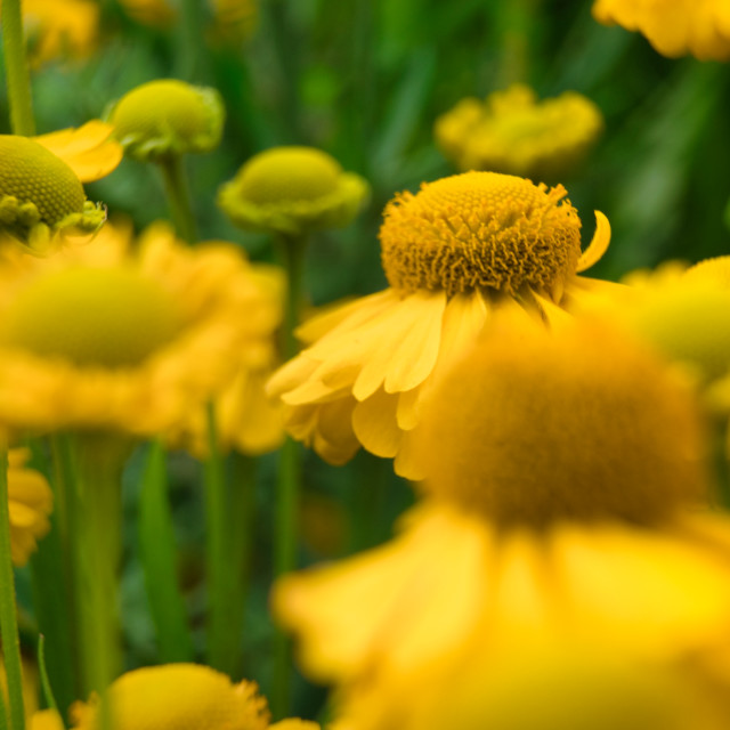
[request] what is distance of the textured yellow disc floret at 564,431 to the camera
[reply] 11.7 cm.
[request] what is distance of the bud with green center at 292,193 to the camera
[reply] 20.6 cm.
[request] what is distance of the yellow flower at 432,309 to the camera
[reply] 17.0 cm.
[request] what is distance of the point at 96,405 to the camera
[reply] 11.6 cm.
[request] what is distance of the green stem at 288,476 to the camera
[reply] 19.4 cm.
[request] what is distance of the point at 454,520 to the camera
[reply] 11.7 cm.
